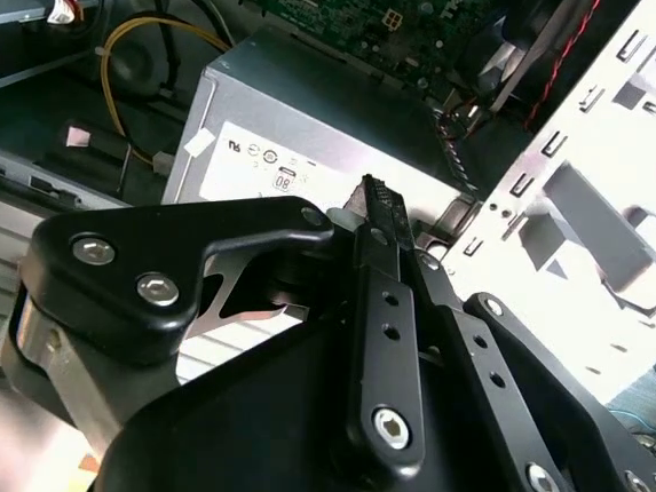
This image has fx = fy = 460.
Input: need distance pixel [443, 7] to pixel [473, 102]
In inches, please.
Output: 2.8 inches
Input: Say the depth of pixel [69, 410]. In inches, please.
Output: 3.1 inches
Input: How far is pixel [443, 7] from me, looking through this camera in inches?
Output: 11.7 inches
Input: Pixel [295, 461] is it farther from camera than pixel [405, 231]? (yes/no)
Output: No
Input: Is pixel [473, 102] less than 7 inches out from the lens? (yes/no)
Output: No
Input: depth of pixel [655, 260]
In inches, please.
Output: 9.9 inches
